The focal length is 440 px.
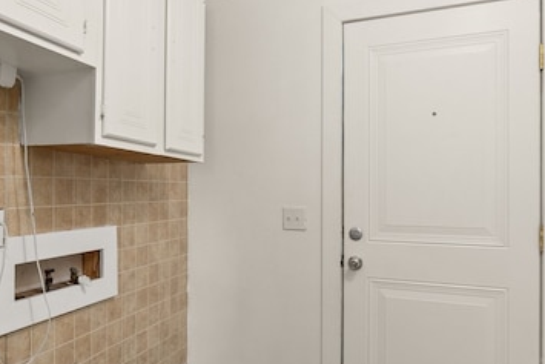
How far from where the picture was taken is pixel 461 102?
2.17m

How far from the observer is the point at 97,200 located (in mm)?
1777

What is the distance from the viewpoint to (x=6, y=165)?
4.45 feet

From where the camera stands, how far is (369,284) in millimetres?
2268

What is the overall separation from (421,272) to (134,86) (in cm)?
157

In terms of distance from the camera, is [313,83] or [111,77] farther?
[313,83]

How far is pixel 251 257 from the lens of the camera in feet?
8.06

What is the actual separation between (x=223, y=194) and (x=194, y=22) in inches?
37.8

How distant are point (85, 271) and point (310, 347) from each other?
1236 mm

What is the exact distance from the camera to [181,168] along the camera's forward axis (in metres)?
2.52

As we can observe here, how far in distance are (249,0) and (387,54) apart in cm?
82

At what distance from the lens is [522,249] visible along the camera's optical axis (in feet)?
6.84

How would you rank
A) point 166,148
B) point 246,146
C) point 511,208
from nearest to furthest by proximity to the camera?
point 166,148 < point 511,208 < point 246,146

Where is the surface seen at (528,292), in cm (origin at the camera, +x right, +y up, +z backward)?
(111, -49, -207)

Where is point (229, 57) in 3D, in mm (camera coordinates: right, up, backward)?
(-258, 703, -2523)

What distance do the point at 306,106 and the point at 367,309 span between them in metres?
1.09

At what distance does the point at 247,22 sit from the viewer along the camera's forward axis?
250 centimetres

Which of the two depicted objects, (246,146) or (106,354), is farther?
(246,146)

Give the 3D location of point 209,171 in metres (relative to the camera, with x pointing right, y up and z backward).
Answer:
(-0.38, 0.06, -2.54)

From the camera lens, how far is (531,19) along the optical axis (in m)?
2.11

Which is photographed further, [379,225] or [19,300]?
[379,225]

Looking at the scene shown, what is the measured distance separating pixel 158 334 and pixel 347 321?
978 mm

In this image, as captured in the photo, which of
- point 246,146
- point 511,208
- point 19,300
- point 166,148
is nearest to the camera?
point 19,300
